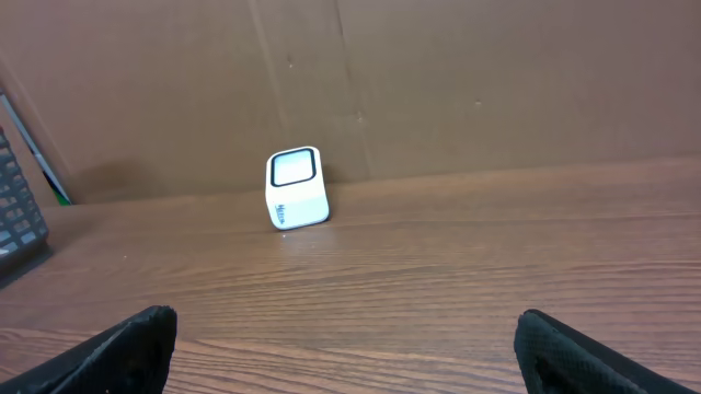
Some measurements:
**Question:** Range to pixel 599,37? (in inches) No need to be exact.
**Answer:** about 18 in

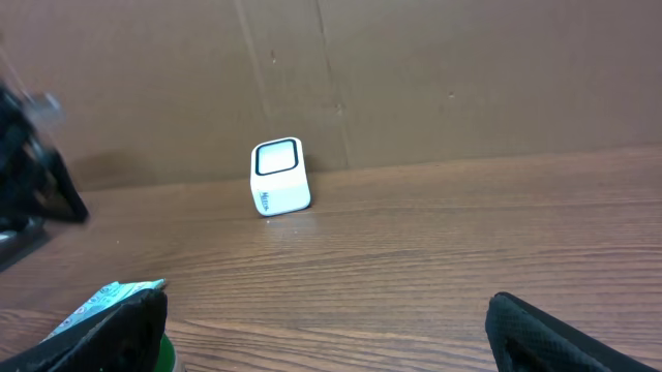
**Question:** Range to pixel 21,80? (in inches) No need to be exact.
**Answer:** about 31 in

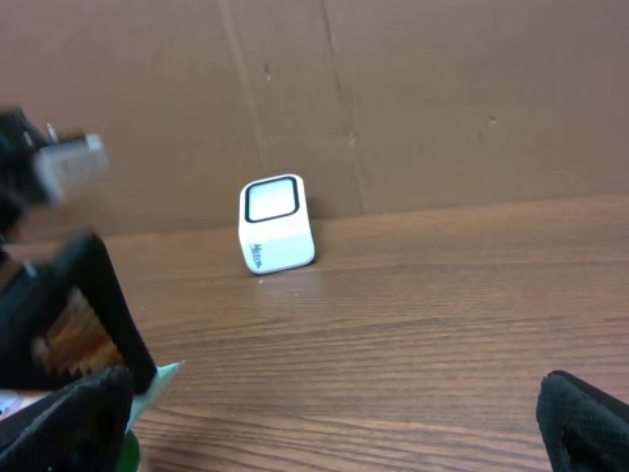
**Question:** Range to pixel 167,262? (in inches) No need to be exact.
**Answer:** about 26 in

